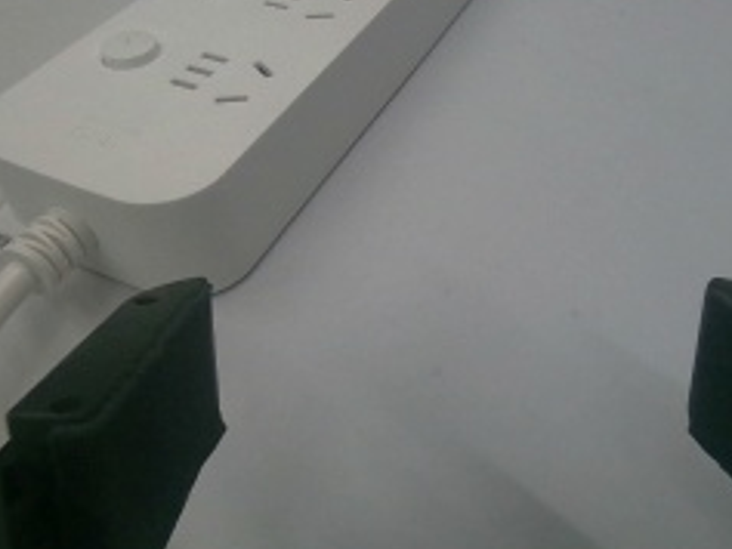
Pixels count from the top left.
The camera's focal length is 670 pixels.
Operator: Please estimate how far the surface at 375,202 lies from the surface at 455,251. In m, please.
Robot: 0.027 m
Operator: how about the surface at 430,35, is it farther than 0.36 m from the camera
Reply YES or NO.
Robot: NO
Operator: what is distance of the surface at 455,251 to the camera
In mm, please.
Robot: 168 mm
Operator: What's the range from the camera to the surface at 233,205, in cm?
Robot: 14.8 cm
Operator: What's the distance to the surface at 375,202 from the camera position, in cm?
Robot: 18.1 cm
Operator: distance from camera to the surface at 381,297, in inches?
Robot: 6.3 in
